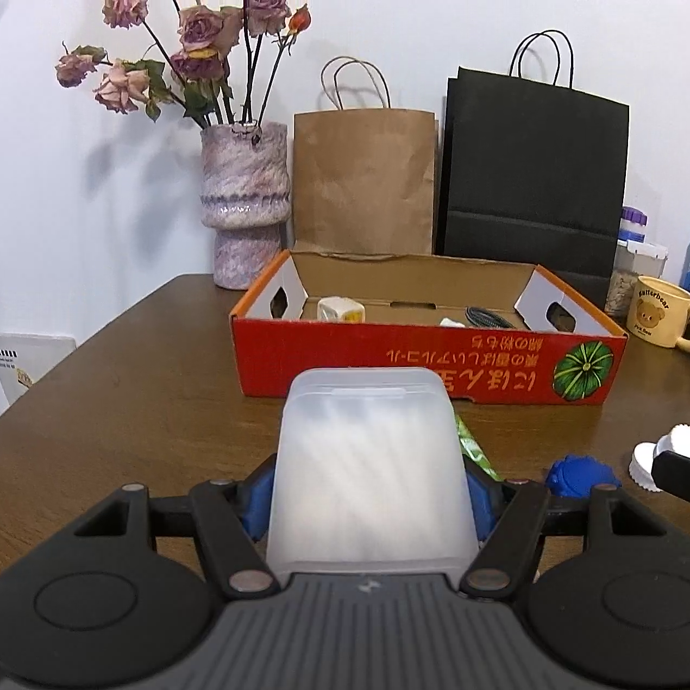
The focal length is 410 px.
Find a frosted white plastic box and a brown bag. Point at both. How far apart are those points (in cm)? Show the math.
Frosted white plastic box: pixel (367, 466), depth ~ 11.7 cm
Brown bag: pixel (365, 180), depth ~ 52.6 cm
Difference in the image plane ~ 28.5 cm
Depth difference = 52.6 - 11.7 = 40.9 cm
Total distance = sqrt(difference in the image plane**2 + depth difference**2) = sqrt(28.5**2 + 40.9**2) = 49.9 cm
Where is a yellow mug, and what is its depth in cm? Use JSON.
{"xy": [661, 318], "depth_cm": 45.0}
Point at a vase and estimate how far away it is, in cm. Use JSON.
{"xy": [243, 200], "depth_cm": 49.0}
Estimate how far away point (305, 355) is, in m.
0.30
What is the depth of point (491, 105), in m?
0.43
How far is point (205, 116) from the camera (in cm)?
44.6
